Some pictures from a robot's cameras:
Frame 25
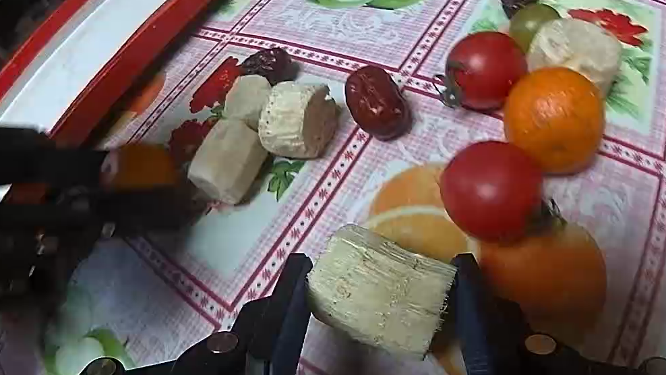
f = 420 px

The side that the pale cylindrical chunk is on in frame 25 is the left.
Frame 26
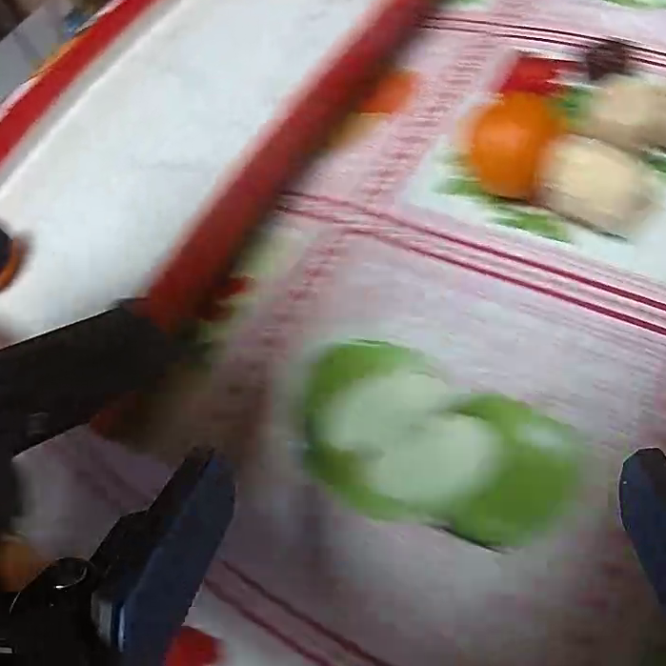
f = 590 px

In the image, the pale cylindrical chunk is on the right.
